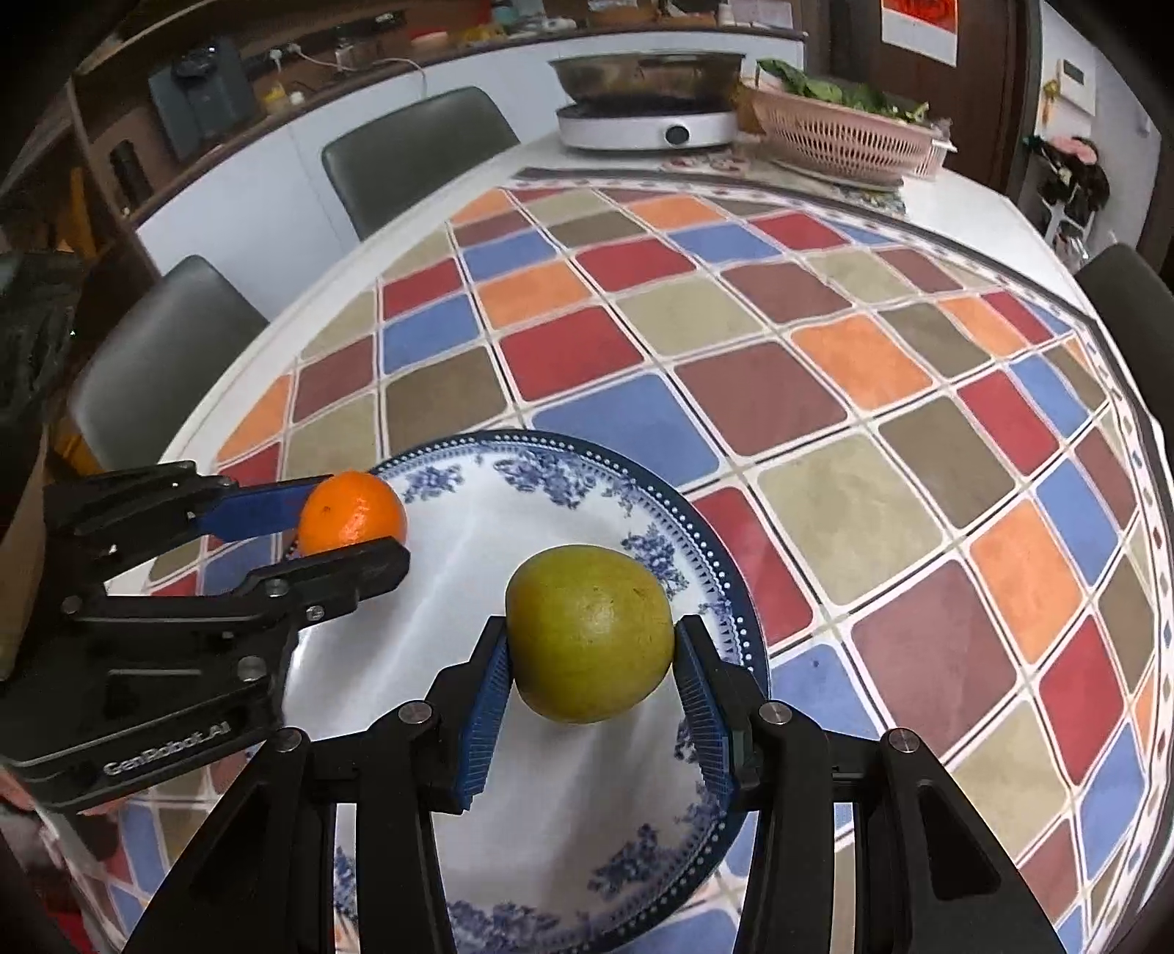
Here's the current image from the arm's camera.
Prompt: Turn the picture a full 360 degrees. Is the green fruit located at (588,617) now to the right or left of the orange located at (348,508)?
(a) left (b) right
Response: (b)

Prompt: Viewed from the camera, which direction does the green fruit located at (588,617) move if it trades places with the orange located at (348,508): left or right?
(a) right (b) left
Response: (b)

